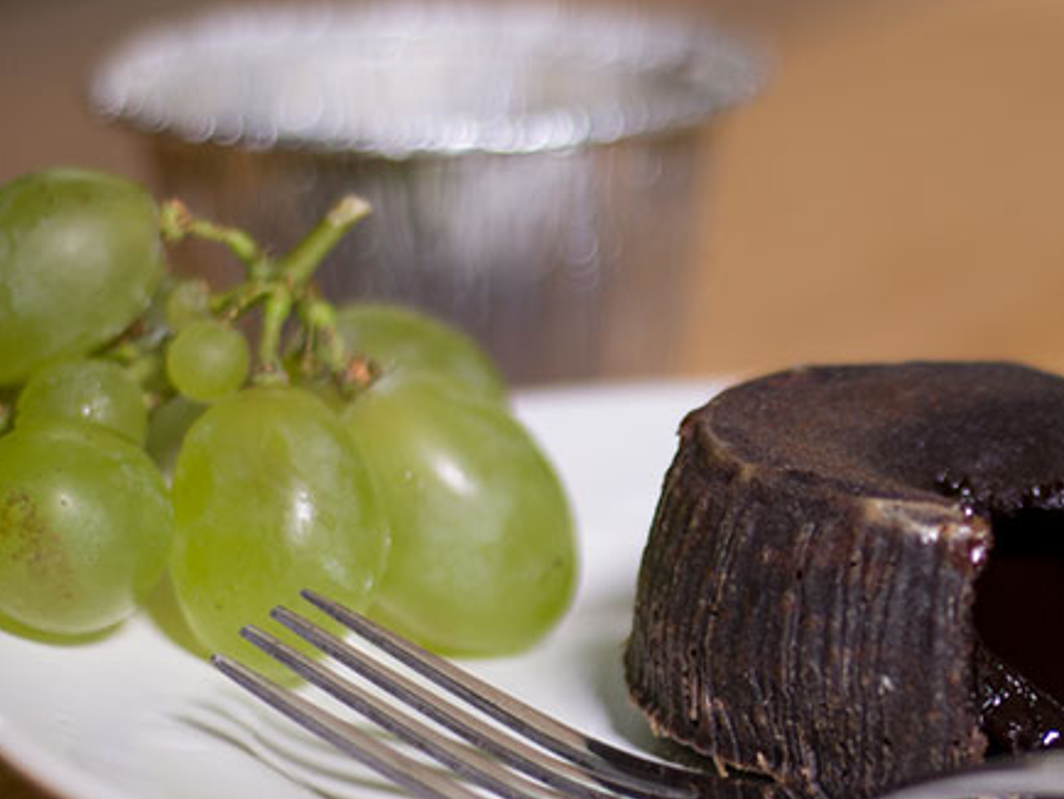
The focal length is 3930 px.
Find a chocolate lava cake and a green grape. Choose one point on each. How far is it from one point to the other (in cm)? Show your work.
Chocolate lava cake: pixel (1060, 591), depth ≈ 41.6 cm
Green grape: pixel (464, 518), depth ≈ 42.7 cm
Gap across the image ≈ 6.5 cm
Depth gap = 42.7 - 41.6 = 1.1 cm
Straight-line distance = sqrt(gap across the image^2 + depth gap^2) = sqrt(6.5^2 + 1.1^2) = 6.6 cm
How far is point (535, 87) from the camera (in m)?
0.590
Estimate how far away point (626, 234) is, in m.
0.535
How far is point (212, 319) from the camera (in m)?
0.432
